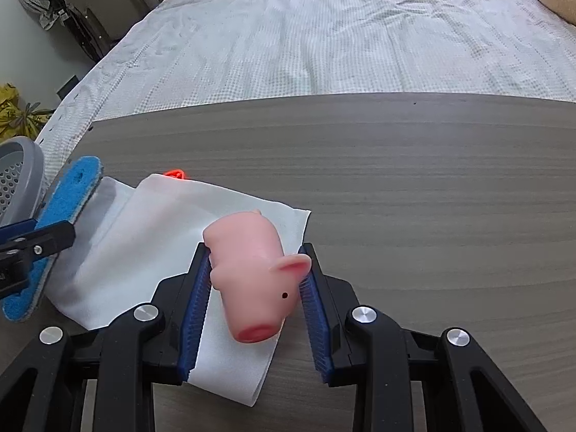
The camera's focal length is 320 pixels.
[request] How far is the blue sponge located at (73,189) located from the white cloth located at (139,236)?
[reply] The blue sponge located at (73,189) and the white cloth located at (139,236) sit about 2.9 inches from each other.
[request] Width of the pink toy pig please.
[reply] The width across the pink toy pig works out to 1.3 inches.
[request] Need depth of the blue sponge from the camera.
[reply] From where the picture was taken, the blue sponge is about 8.3 inches away.
